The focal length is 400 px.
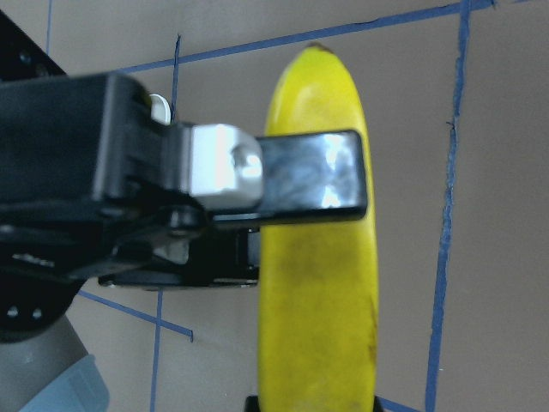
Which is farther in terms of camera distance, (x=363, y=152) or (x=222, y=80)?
(x=222, y=80)

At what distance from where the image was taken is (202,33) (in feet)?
1.864

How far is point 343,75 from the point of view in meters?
0.151

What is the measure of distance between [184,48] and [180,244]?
1.722 ft

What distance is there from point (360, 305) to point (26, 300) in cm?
10.6

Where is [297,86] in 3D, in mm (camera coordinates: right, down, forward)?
(8, -44, 147)

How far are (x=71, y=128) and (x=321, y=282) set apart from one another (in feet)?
0.279

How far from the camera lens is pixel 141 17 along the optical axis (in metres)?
0.649

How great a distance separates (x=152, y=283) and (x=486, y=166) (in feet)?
1.061

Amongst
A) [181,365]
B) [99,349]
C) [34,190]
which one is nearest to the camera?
[34,190]

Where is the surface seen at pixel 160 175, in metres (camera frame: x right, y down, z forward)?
(-0.026, -0.007, 0.089)

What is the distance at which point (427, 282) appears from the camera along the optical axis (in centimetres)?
38.7

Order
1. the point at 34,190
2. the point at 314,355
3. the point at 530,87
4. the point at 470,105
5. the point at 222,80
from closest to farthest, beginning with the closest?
1. the point at 34,190
2. the point at 314,355
3. the point at 530,87
4. the point at 470,105
5. the point at 222,80

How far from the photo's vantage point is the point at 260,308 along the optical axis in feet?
0.441

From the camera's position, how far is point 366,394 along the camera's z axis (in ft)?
0.421

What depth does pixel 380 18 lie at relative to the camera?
1.376 feet

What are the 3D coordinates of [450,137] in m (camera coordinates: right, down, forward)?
(0.167, -0.064, 0.378)

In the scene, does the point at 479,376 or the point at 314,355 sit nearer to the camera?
the point at 314,355

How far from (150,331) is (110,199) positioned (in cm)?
59.8

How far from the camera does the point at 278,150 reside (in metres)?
0.106

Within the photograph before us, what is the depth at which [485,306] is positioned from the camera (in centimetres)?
35.8

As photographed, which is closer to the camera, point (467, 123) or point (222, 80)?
point (467, 123)

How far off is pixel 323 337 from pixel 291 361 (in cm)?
1.3
